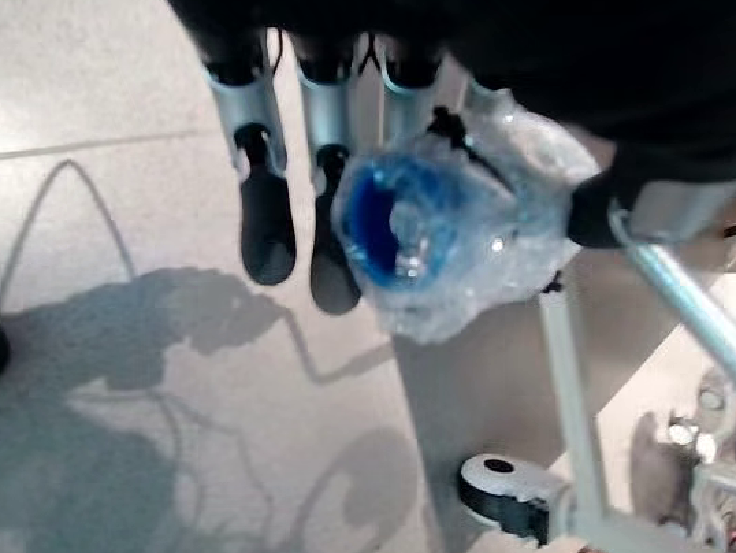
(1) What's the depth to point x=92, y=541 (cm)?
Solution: 37.8
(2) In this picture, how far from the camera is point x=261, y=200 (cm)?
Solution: 14.4
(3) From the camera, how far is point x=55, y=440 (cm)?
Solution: 37.7
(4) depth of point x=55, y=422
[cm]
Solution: 37.9
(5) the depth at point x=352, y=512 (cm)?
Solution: 52.6
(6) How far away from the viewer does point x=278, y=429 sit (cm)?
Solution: 48.6
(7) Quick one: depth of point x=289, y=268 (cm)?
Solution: 16.0
